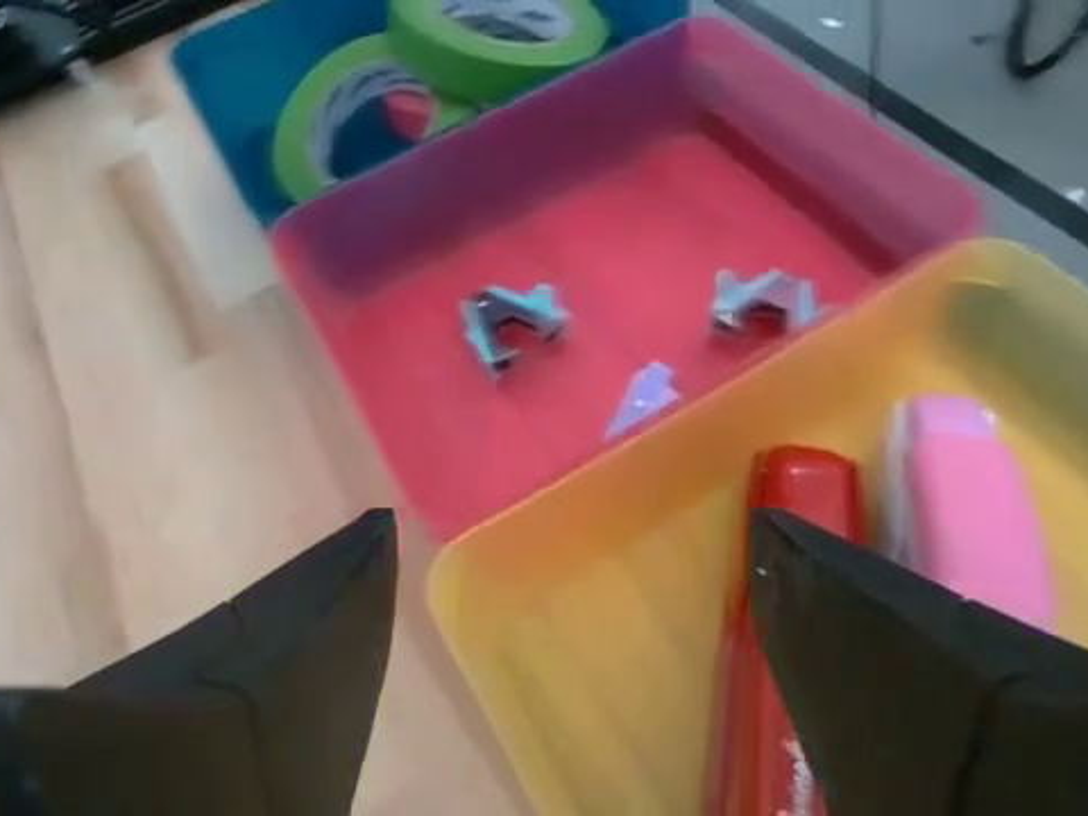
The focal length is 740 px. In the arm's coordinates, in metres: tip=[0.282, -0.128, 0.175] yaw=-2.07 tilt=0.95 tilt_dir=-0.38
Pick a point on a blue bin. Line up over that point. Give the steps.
Blue bin: pixel (245, 60)
Spot straight below the gripper: (621, 747)
Offset right in the image ≈ -0.197 m
Offset up in the image ≈ 0.380 m
Image right, in the arm's axes = (cos(yaw), sin(yaw)) = (cos(-2.07), sin(-2.07)) = (-0.479, -0.878)
Image up, in the arm's axes = (-sin(yaw), cos(yaw)) = (0.878, -0.479)
Move = offset right × image right + offset up × image up = -0.197 × (-0.479, -0.878) + 0.380 × (0.878, -0.479) = (0.428, -0.009) m
Target = tip + move = (0.282, -0.128) + (0.428, -0.009) = (0.710, -0.137) m
Length of the move = √(0.428² + (-0.009)²) = 0.428 m
Lined up to begin with (within 0.02 m)? 0.428 ≥ 0.02, so no
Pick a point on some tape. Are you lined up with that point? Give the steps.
Tape: pixel (481, 46)
Spot straight below the gripper: (621, 747)
Offset right in the image ≈ -0.044 m
Offset up in the image ≈ 0.317 m
Image right, in the arm's axes = (cos(yaw), sin(yaw)) = (cos(-2.07), sin(-2.07)) = (-0.479, -0.878)
Image up, in the arm's axes = (-sin(yaw), cos(yaw)) = (0.878, -0.479)
Move = offset right × image right + offset up × image up = -0.044 × (-0.479, -0.878) + 0.317 × (0.878, -0.479) = (0.299, -0.113) m
Target = tip + move = (0.282, -0.128) + (0.299, -0.113) = (0.581, -0.241) m
Length of the move = √(0.299² + (-0.113)²) = 0.320 m
Lined up (within 0.02 m)? 0.320 ≥ 0.02, so no
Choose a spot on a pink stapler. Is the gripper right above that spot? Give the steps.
Pink stapler: pixel (964, 533)
Spot straight below the gripper: (621, 747)
Offset right in the image ≈ 0.110 m
Offset up in the image ≈ 0.049 m
Image right, in the arm's axes = (cos(yaw), sin(yaw)) = (cos(-2.07), sin(-2.07)) = (-0.479, -0.878)
Image up, in the arm's axes = (-sin(yaw), cos(yaw)) = (0.878, -0.479)
Move = offset right × image right + offset up × image up = 0.110 × (-0.479, -0.878) + 0.049 × (0.878, -0.479) = (-0.010, -0.120) m
Target = tip + move = (0.282, -0.128) + (-0.010, -0.120) = (0.272, -0.248) m
Length of the move = √((-0.010)² + (-0.120)²) = 0.120 m
Lined up (within 0.02 m)? 0.120 ≥ 0.02, so no
